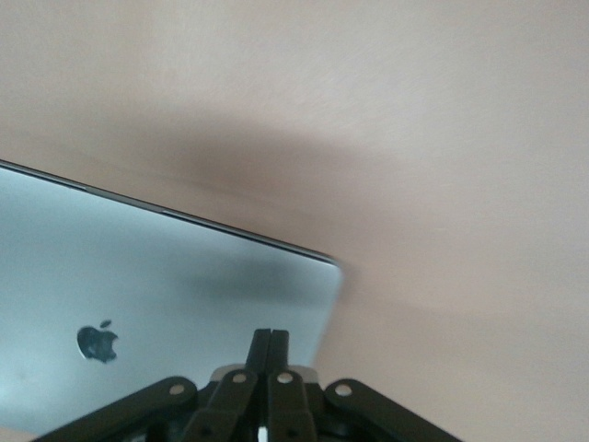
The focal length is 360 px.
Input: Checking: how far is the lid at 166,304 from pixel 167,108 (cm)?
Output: 13.3 cm
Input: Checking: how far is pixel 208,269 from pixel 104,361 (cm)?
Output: 11.3 cm
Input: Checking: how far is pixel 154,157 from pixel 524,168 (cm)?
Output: 24.2 cm
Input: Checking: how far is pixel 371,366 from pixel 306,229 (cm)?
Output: 12.0 cm
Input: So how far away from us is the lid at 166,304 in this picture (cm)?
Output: 25.1 cm
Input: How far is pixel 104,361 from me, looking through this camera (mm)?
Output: 265 mm
